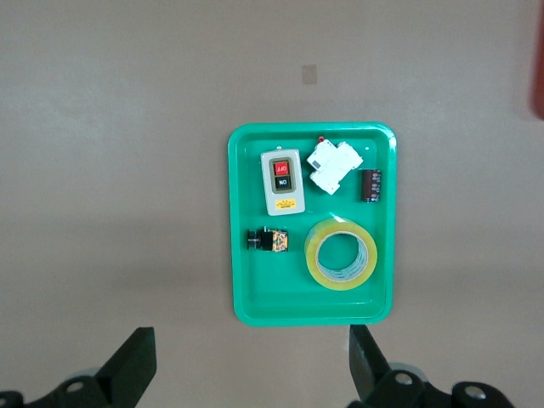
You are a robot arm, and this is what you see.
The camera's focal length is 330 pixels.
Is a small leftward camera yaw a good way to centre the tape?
no

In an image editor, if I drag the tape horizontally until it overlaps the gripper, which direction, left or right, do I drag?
left

